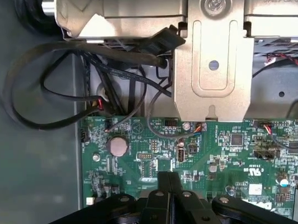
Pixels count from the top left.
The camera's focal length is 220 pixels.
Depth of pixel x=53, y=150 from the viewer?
Relative to the camera, pixel x=53, y=150 sits at a depth of 7.0 inches.
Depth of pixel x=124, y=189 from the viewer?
Relative to the camera, pixel x=124, y=189 sits at a depth of 9.2 inches.
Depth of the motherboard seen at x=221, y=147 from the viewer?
Relative to the camera, the motherboard seen at x=221, y=147 sits at a depth of 8.7 inches.
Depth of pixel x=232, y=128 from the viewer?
Relative to the camera, pixel x=232, y=128 sits at a depth of 8.6 inches.
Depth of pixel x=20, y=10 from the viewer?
Relative to the camera, pixel x=20, y=10 sits at a depth of 5.2 inches.
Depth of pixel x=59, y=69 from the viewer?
Relative to the camera, pixel x=59, y=69 sits at a depth of 7.2 inches.
